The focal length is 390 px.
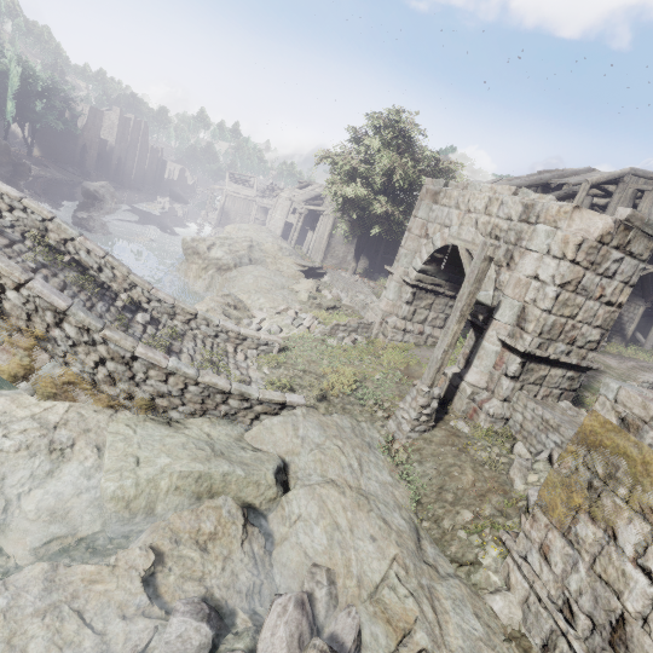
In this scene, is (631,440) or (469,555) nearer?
(631,440)

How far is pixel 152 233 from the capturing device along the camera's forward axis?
131ft

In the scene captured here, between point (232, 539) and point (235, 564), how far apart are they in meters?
0.34

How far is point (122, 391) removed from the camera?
8526 mm

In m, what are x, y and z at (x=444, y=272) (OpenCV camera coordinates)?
(4.40, -2.02, 14.07)

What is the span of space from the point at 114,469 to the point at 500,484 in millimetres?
7199

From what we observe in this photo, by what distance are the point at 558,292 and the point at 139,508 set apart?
9543 millimetres

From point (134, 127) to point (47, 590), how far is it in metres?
89.0

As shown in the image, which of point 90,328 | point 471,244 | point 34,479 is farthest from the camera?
point 471,244

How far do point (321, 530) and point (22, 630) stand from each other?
155 inches

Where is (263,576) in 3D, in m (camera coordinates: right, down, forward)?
(-0.96, 3.85, 6.17)

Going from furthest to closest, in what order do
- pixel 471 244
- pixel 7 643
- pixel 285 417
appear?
pixel 285 417, pixel 471 244, pixel 7 643

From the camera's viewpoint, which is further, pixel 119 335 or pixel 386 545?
pixel 119 335

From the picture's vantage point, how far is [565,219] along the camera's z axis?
875cm

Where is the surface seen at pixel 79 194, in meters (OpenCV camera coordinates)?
(-32.15, -17.43, 51.71)

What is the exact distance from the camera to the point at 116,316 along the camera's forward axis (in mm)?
10037

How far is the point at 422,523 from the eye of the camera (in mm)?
7404

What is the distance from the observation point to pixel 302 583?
19.6ft

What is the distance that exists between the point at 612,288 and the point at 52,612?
1209cm

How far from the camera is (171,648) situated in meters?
4.89

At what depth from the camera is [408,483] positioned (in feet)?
27.2

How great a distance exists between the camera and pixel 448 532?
23.3ft

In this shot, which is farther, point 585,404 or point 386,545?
point 585,404
